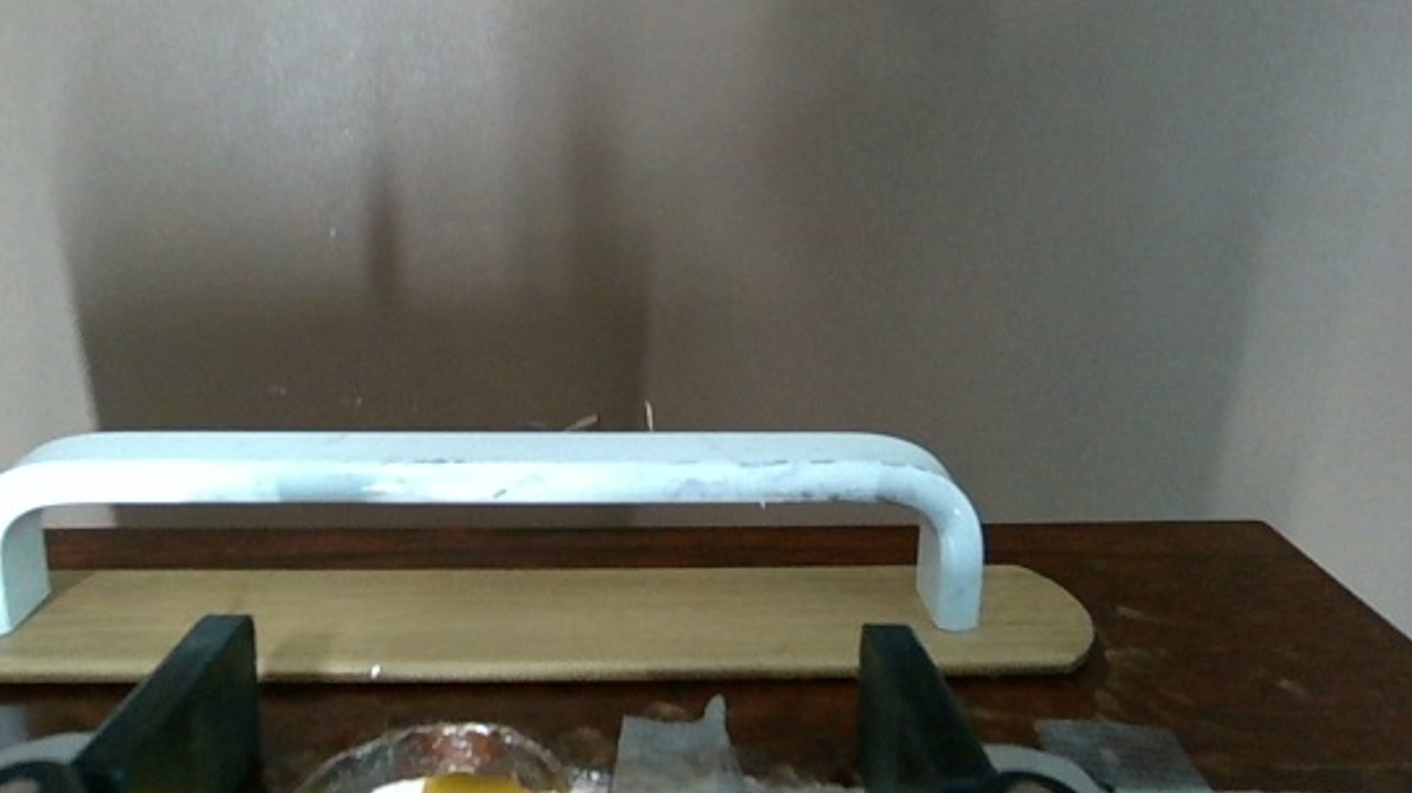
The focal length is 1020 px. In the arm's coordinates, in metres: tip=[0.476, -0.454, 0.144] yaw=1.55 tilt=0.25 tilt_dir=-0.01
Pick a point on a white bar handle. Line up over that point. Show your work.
White bar handle: at (470, 475)
Where the gripper would land: (557, 648)
Offset right in the image ≈ -0.013 m
Offset up in the image ≈ 0.031 m
Image right, in the arm's axes = (cos(yaw), sin(yaw)) = (cos(1.55), sin(1.55)) = (0.021, 1.000)
Image up, in the arm's axes = (-sin(yaw), cos(yaw)) = (-1.000, 0.021)
Move = offset right × image right + offset up × image up = -0.013 × (0.021, 1.000) + 0.031 × (-1.000, 0.021) = (-0.031, -0.012) m
Target = tip + move = (0.476, -0.454) + (-0.031, -0.012) = (0.445, -0.466) m
Distance to move = √((-0.031)² + (-0.012)²) = 0.033 m
Lined up before the move (within 0.02 m)? 0.033 ≥ 0.02, so no
